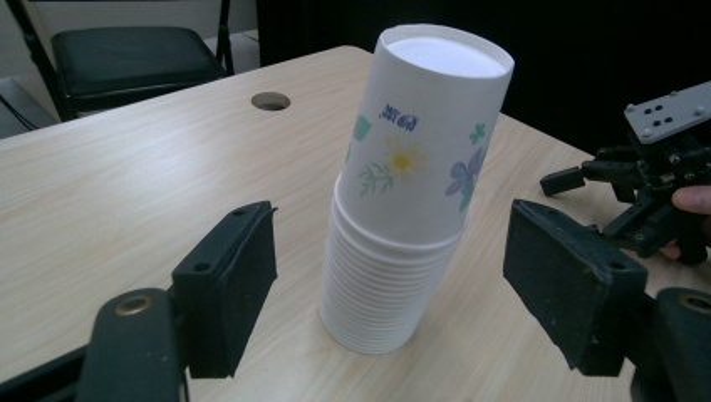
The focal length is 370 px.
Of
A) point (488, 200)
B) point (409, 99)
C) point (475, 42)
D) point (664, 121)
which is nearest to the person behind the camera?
point (409, 99)

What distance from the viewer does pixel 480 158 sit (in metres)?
0.16

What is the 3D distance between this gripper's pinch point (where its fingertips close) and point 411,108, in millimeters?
49

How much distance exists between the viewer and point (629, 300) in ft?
0.21

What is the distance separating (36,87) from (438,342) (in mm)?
1845

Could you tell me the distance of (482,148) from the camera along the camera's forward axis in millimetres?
153

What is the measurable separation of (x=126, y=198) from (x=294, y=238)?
14.9 centimetres

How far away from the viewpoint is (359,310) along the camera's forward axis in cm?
21.1

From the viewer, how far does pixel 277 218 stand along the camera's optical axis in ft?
1.04

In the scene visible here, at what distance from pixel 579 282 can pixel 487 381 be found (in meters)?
0.20

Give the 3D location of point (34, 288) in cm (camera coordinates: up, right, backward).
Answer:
(-5.9, -21.5, -24.1)

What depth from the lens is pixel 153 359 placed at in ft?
0.17

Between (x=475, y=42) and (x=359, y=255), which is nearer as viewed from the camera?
(x=475, y=42)

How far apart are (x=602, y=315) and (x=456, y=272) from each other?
244 millimetres

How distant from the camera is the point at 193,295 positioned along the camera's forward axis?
0.221ft

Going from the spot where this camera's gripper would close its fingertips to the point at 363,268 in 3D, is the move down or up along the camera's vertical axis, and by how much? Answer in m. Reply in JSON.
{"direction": "down", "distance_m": 0.027}

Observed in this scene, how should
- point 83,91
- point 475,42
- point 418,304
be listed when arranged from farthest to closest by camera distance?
point 83,91, point 418,304, point 475,42

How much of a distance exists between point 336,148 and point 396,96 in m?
0.27

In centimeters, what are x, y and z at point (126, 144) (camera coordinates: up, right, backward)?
(5.7, -22.9, -36.1)

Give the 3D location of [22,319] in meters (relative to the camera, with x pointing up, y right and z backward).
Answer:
(-0.074, -0.209, -0.227)

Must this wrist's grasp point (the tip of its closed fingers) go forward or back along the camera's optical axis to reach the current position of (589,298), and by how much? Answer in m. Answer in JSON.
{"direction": "back", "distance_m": 0.045}

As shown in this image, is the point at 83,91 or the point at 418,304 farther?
the point at 83,91

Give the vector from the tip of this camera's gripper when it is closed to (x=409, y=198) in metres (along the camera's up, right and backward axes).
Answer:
(0.009, 0.013, -0.042)

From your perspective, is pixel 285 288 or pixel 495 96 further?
pixel 285 288

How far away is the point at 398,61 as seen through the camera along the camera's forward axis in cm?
13.1

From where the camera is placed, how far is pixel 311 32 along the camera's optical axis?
1.34m

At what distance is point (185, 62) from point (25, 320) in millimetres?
927
